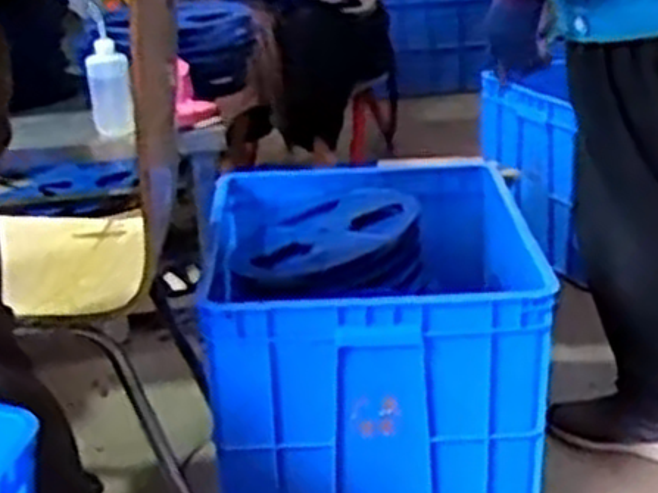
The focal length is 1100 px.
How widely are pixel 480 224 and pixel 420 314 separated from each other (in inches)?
17.34

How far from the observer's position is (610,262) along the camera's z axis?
61.06 inches

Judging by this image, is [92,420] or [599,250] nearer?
[599,250]

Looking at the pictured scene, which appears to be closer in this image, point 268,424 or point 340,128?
point 268,424

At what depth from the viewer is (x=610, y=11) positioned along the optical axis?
145.7cm

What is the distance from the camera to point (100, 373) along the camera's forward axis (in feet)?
6.471

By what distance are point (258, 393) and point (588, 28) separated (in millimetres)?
649

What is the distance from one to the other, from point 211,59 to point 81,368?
58.6 centimetres

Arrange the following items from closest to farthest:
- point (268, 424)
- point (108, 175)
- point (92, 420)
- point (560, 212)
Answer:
point (268, 424) < point (92, 420) < point (560, 212) < point (108, 175)

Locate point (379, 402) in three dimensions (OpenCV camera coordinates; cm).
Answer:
(6.5, 20.2, 140.3)

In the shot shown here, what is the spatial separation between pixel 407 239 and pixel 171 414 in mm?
531

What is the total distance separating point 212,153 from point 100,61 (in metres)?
0.255

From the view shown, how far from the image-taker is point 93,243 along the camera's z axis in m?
1.528

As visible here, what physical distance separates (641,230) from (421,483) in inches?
18.76

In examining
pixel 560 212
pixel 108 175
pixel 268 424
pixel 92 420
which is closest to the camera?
pixel 268 424

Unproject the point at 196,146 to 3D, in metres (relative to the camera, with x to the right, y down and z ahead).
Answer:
(-0.225, -0.168, 1.906)

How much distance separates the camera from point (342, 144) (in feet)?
9.319

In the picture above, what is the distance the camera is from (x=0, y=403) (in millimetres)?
1176

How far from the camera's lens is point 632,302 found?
1.545 meters

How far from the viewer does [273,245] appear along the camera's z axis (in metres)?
1.726

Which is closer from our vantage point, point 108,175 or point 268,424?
point 268,424

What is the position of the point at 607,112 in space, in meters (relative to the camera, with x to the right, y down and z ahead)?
(0.384, -0.183, 1.520)

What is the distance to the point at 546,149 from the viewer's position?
222.7 centimetres
